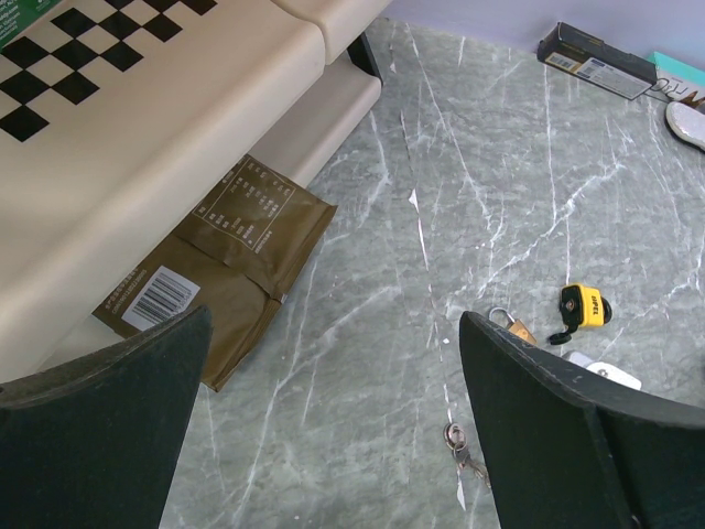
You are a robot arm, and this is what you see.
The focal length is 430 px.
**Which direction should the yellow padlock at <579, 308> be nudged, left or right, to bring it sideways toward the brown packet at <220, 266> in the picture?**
Left

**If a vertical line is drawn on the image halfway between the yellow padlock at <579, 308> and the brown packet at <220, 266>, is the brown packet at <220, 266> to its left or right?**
Left

